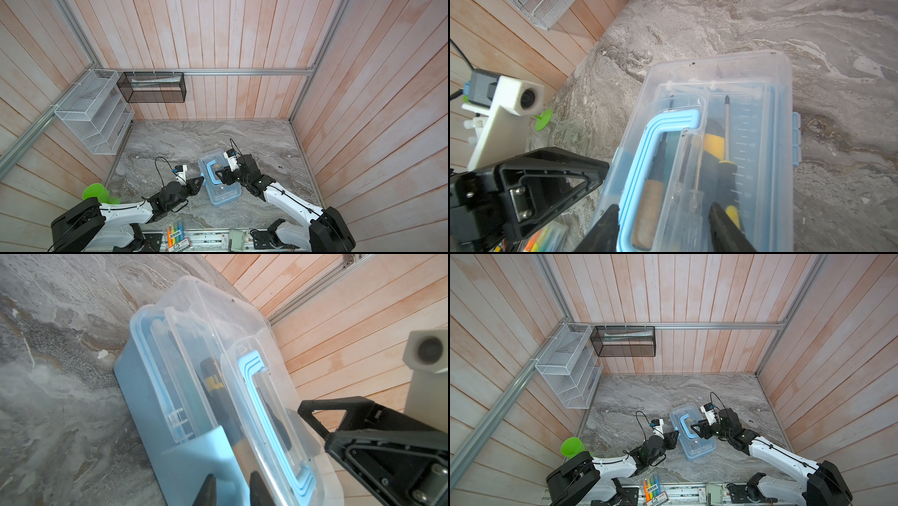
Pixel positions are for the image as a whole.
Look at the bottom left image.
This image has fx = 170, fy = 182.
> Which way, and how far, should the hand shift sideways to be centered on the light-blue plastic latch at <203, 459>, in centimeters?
left 2cm
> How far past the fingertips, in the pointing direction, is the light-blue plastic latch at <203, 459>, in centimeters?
2cm
